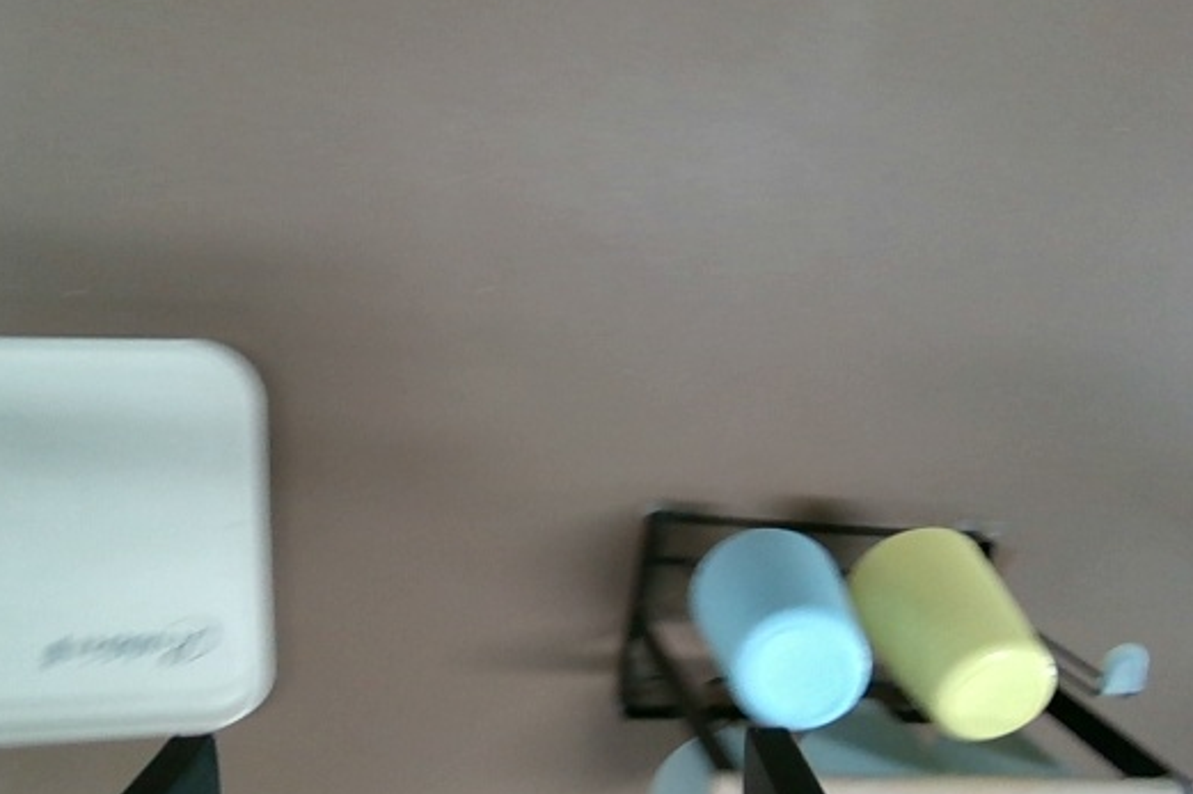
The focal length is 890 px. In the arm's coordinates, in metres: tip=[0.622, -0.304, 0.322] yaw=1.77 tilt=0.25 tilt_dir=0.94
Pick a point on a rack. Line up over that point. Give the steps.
Rack: pixel (949, 792)
Where the gripper would land: (418, 368)
Offset right in the picture ≈ 0.211 m
Offset up in the picture ≈ -0.161 m
Picture right, in the arm's axes = (cos(yaw), sin(yaw)) = (cos(1.77), sin(1.77)) = (-0.198, 0.980)
Picture up, in the arm's axes = (-sin(yaw), cos(yaw)) = (-0.980, -0.198)
Move = offset right · picture right + offset up · picture up = 0.211 · (-0.198, 0.980) + (-0.161) · (-0.980, -0.198) = (0.116, 0.239) m
Target = tip + move = (0.622, -0.304) + (0.116, 0.239) = (0.738, -0.065) m
Distance to move = √(0.116² + 0.239²) = 0.266 m
Lined up already (within 0.02 m)? 0.266 ≥ 0.02, so no
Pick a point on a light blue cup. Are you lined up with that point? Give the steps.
Light blue cup: pixel (781, 625)
Where the gripper would land: (418, 368)
Offset right in the picture ≈ 0.143 m
Offset up in the picture ≈ -0.088 m
Picture right, in the arm's axes = (cos(yaw), sin(yaw)) = (cos(1.77), sin(1.77)) = (-0.198, 0.980)
Picture up, in the arm's axes = (-sin(yaw), cos(yaw)) = (-0.980, -0.198)
Move = offset right · picture right + offset up · picture up = 0.143 · (-0.198, 0.980) + (-0.088) · (-0.980, -0.198) = (0.058, 0.158) m
Target = tip + move = (0.622, -0.304) + (0.058, 0.158) = (0.680, -0.146) m
Distance to move = √(0.058² + 0.158²) = 0.168 m
Lined up (within 0.02 m)? 0.168 ≥ 0.02, so no
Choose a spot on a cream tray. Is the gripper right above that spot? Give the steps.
Cream tray: pixel (35, 541)
Where the gripper would land: (418, 368)
Offset right in the picture ≈ -0.205 m
Offset up in the picture ≈ -0.080 m
Picture right, in the arm's axes = (cos(yaw), sin(yaw)) = (cos(1.77), sin(1.77)) = (-0.198, 0.980)
Picture up, in the arm's axes = (-sin(yaw), cos(yaw)) = (-0.980, -0.198)
Move = offset right · picture right + offset up · picture up = -0.205 · (-0.198, 0.980) + (-0.080) · (-0.980, -0.198) = (0.119, -0.185) m
Target = tip + move = (0.622, -0.304) + (0.119, -0.185) = (0.741, -0.489) m
Distance to move = √(0.119² + (-0.185)²) = 0.220 m
Lined up (within 0.02 m)? 0.220 ≥ 0.02, so no
